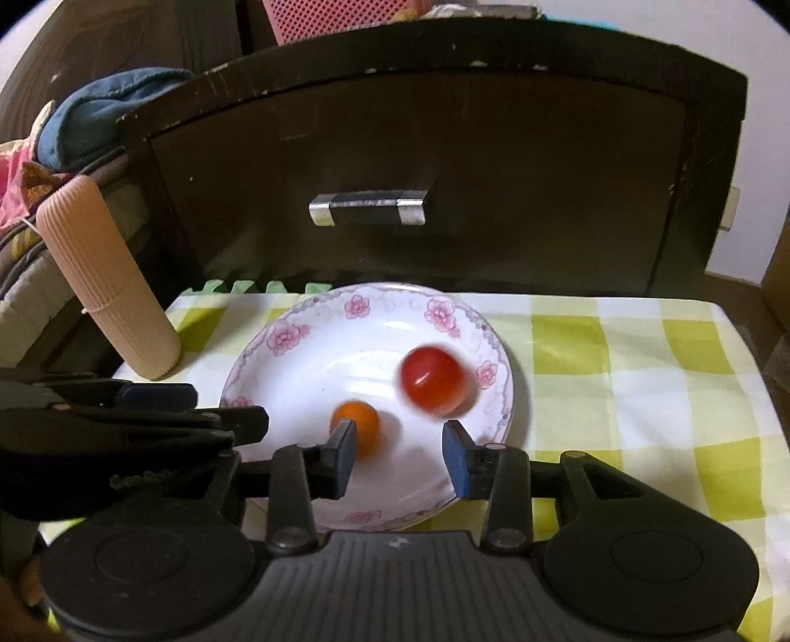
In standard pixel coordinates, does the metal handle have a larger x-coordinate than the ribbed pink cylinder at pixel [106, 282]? yes
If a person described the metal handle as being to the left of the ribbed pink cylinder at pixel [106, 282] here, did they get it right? no
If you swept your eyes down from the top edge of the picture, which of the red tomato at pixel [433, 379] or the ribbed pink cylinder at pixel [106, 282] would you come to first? the ribbed pink cylinder
